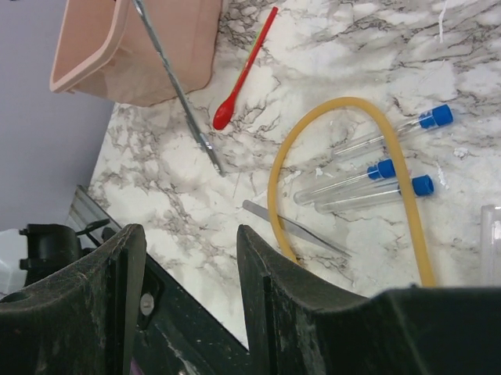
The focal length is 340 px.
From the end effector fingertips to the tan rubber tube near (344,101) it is 0.198 meters.
